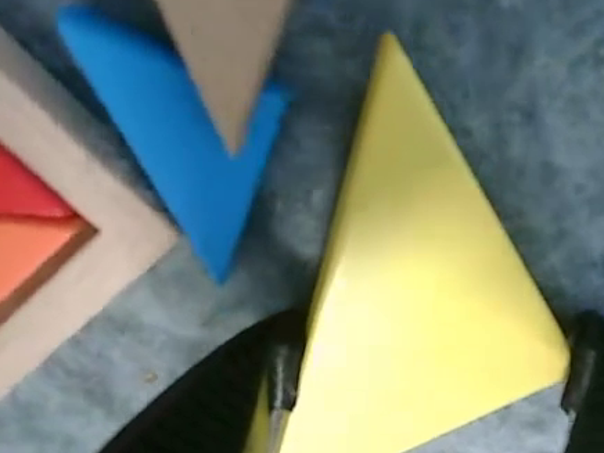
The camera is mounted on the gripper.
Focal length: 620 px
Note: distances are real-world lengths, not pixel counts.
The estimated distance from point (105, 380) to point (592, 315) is 92 mm.
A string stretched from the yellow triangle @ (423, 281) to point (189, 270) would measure 41 mm.
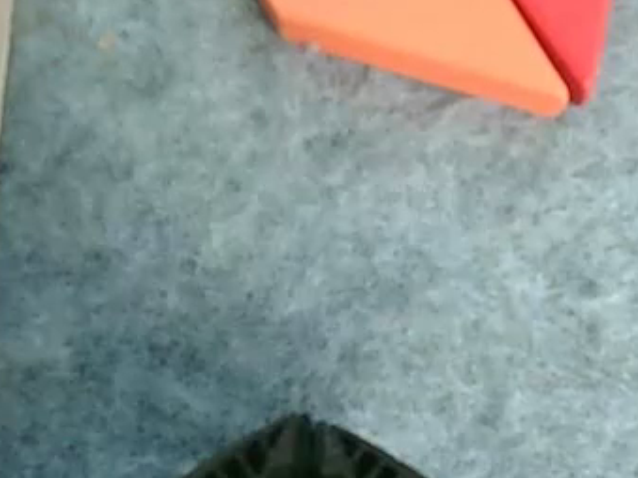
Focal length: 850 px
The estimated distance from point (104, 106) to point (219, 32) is 23 mm.
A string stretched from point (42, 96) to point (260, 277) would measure 48 mm.
